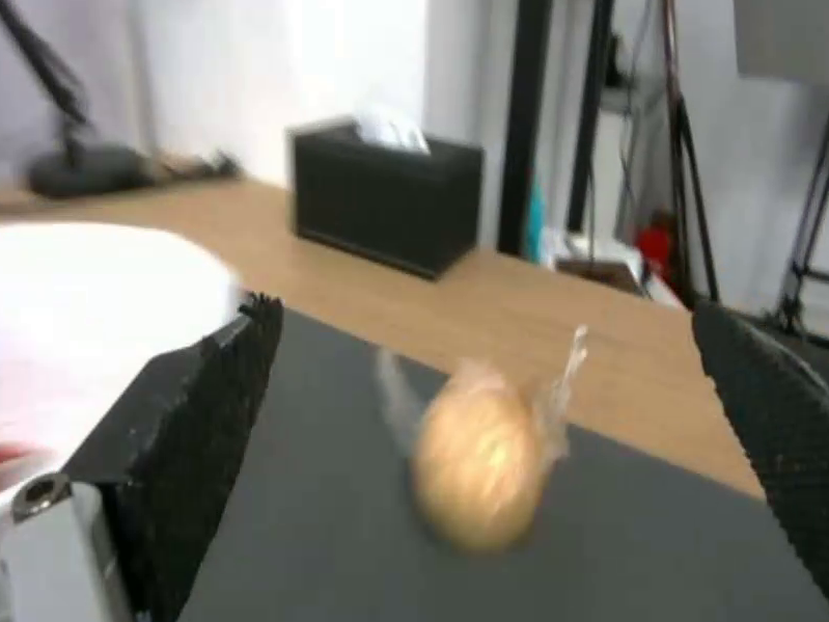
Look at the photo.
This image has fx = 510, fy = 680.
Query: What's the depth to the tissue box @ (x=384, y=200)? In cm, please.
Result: 56.3 centimeters.
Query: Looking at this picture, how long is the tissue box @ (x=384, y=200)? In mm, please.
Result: 226 millimeters.
